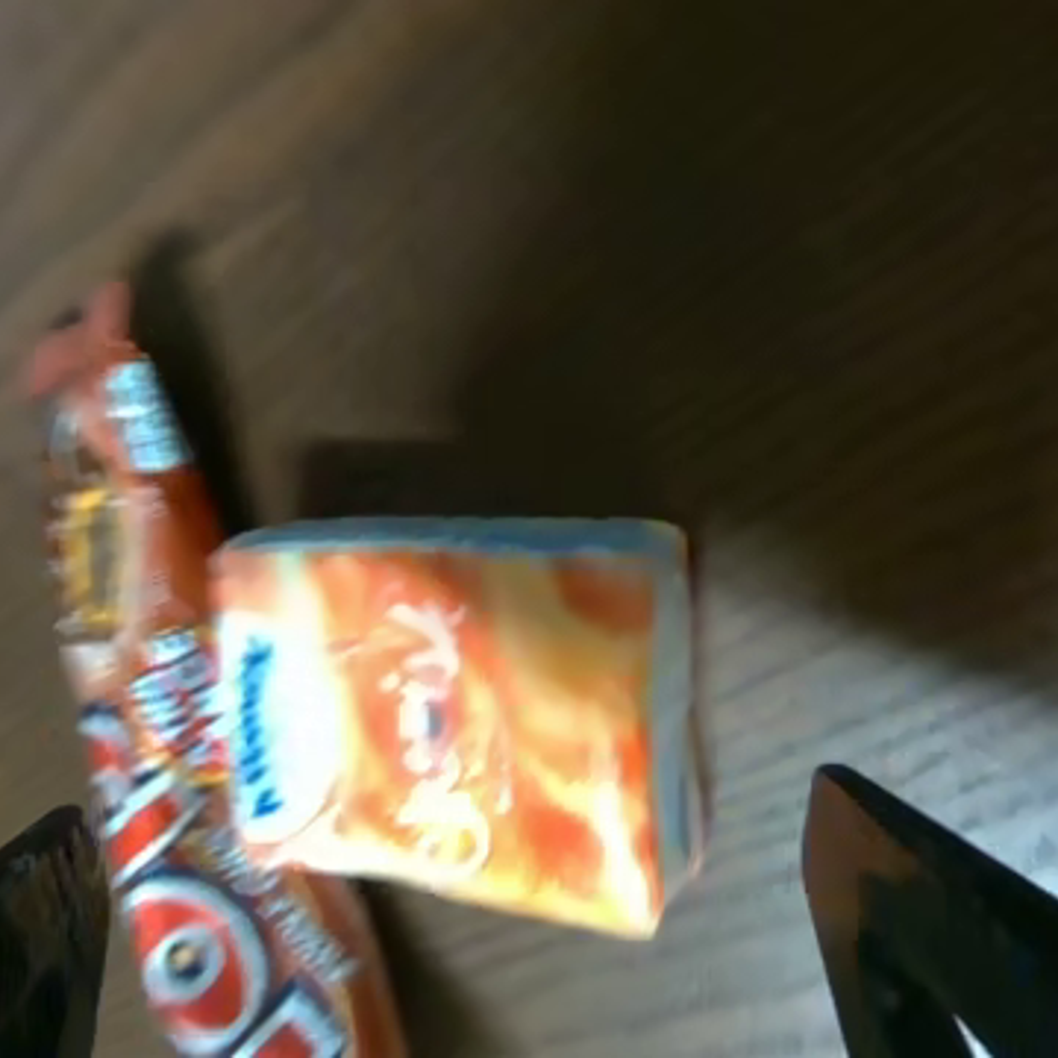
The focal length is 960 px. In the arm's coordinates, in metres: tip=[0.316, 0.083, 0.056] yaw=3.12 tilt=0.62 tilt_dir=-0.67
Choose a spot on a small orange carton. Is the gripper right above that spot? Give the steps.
Small orange carton: at (465, 706)
Going straight down, the gripper lands at: (564, 771)
Offset right in the picture ≈ -0.015 m
Offset up in the picture ≈ 0.007 m
Picture right, in the arm's axes = (cos(yaw), sin(yaw)) = (cos(3.12), sin(3.12)) = (-1.000, 0.022)
Picture up, in the arm's axes = (-sin(yaw), cos(yaw)) = (-0.022, -1.000)
Move = offset right × picture right + offset up × picture up = -0.015 × (-1.000, 0.022) + 0.007 × (-0.022, -1.000) = (0.015, -0.007) m
Goal = tip + move = (0.316, 0.083) + (0.015, -0.007) = (0.331, 0.076) m
Length of the move = √(0.015² + (-0.007)²) = 0.017 m
Lined up (within 0.02 m)? 0.017 < 0.02, so yes
